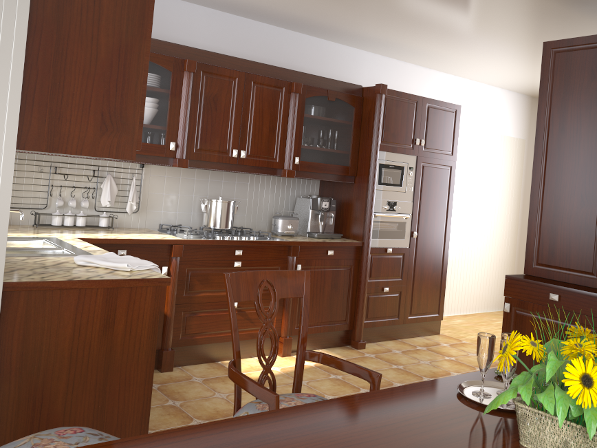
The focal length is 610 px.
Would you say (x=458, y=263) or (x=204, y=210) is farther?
(x=458, y=263)

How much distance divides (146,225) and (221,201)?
57cm

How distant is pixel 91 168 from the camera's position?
13.1 feet

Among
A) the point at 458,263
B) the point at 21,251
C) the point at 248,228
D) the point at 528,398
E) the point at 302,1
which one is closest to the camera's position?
the point at 528,398

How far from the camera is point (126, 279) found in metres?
2.31

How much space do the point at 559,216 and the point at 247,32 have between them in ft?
8.56

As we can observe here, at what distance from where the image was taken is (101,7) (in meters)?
2.15

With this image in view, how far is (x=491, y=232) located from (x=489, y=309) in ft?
2.80

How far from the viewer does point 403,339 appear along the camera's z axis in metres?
5.14

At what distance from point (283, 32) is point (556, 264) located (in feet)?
8.86

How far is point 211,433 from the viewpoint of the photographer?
1161 millimetres

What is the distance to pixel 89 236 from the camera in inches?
138

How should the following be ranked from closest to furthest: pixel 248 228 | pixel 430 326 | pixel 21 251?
1. pixel 21 251
2. pixel 248 228
3. pixel 430 326

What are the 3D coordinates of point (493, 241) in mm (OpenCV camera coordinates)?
(2145, 186, 6702)

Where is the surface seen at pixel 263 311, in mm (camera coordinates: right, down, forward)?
(-111, 273, 1949)

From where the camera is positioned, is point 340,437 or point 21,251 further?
point 21,251

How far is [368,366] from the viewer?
4.30 meters

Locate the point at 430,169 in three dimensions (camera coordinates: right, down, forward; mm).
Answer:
(1122, -461, 5120)

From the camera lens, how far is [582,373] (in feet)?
3.59

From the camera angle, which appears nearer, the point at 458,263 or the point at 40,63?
the point at 40,63

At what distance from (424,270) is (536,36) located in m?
2.07

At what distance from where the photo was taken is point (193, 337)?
13.0 ft

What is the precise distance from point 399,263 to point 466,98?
7.23ft
